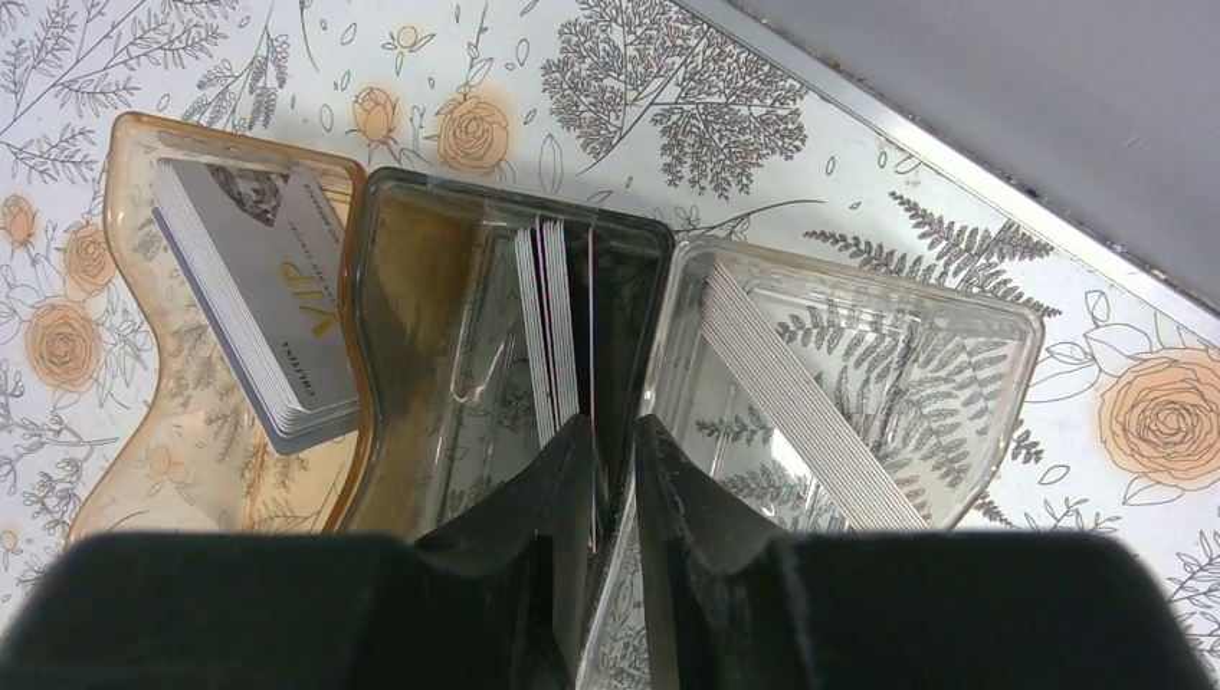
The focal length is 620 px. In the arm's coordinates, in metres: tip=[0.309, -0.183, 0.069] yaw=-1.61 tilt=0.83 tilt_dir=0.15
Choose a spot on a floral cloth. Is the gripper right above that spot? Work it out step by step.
Floral cloth: at (590, 101)
Spot straight below the gripper: (620, 422)
Error right in the picture: about -0.020 m
Error up in the picture: about 0.098 m
Picture right, in the arm's axes = (cos(yaw), sin(yaw)) = (cos(-1.61), sin(-1.61)) = (-0.039, -0.999)
Picture up, in the arm's axes = (-sin(yaw), cos(yaw)) = (0.999, -0.039)
Move = error right * picture right + error up * picture up = -0.020 * (-0.039, -0.999) + 0.098 * (0.999, -0.039) = (0.099, 0.016) m
Goal = tip + move = (0.309, -0.183) + (0.099, 0.016) = (0.408, -0.167) m
Distance to move = sqrt(0.099^2 + 0.016^2) = 0.100 m
Lined up (within 0.02 m)? 0.100 >= 0.02, so no
